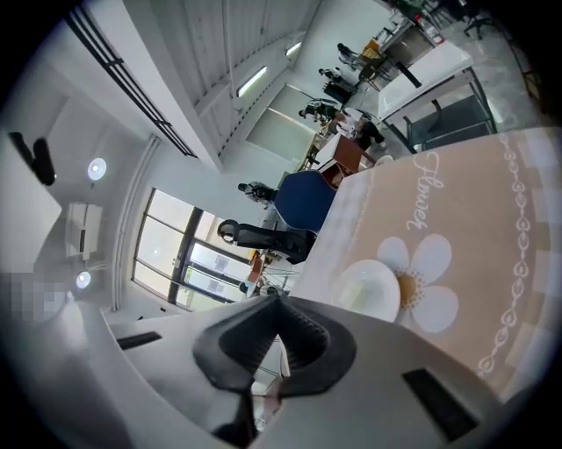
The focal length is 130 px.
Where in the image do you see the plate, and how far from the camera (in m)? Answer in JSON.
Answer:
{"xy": [367, 292], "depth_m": 0.208}

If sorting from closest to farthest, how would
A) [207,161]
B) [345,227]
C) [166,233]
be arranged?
1. [345,227]
2. [207,161]
3. [166,233]

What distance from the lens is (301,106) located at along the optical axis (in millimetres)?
3518

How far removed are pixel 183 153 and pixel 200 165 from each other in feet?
2.048

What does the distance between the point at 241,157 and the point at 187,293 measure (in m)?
4.245

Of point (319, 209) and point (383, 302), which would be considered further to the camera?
point (319, 209)

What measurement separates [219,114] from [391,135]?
3.082m

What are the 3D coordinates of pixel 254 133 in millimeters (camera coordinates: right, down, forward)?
(-793, -2831, 3371)

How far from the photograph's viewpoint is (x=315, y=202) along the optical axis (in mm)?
933

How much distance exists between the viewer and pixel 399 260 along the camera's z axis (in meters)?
0.177

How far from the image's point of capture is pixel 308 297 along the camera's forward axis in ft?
1.193

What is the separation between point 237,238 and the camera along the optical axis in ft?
3.375

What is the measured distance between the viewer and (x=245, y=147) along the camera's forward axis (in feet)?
10.811

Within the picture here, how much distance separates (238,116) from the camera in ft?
9.215

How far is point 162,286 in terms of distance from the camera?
3.097m

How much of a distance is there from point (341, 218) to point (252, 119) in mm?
4464

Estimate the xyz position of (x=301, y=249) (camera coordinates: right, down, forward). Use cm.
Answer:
(16.5, 15.9, 106.2)

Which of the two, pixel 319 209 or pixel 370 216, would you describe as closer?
pixel 370 216
